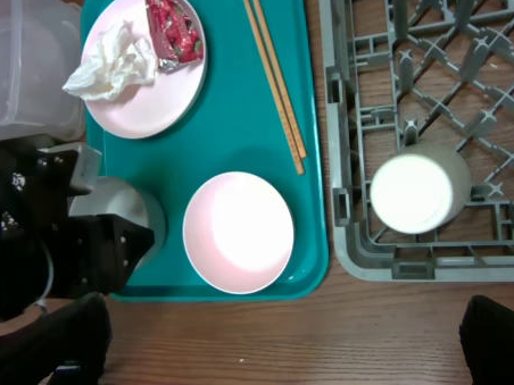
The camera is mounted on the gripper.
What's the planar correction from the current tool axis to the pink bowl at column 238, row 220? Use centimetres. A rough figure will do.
It's 5 centimetres to the left and 14 centimetres down.

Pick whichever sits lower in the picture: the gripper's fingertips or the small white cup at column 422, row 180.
The gripper's fingertips are lower in the picture.

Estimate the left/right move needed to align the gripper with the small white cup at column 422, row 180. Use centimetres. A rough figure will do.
Probably 9 centimetres to the right.

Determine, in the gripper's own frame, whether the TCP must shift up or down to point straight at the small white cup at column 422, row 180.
Move down.

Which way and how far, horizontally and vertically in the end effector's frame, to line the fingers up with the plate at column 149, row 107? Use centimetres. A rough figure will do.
To line the gripper up with the plate at column 149, row 107 in its own frame, it should move 17 centimetres to the left and 4 centimetres down.

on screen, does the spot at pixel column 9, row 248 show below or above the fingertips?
The spot at pixel column 9, row 248 appears above the fingertips in the shot.

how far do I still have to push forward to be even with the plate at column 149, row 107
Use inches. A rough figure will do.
Still 15 inches.

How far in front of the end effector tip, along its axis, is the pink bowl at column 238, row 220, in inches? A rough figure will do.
11 inches forward.

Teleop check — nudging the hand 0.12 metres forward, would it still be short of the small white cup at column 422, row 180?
Yes

